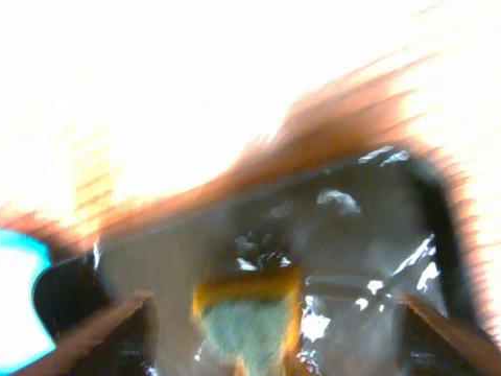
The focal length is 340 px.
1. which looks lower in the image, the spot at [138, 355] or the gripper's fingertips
The spot at [138, 355] is lower in the image.
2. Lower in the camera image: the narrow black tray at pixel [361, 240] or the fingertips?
In the camera image, the fingertips appear lower than the narrow black tray at pixel [361, 240].
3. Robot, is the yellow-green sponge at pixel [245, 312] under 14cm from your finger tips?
Yes.
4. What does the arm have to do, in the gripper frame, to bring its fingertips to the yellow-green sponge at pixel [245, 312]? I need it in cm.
Move 1.3cm to the left, 4.7cm down and 4.6cm forward.
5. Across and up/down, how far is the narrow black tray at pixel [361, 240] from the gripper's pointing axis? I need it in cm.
In the gripper's own frame, pointing the fingers straight at the narrow black tray at pixel [361, 240] calls for a shift of 4.4cm to the right and 2.5cm down.
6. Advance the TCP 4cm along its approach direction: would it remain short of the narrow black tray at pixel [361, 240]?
Yes.
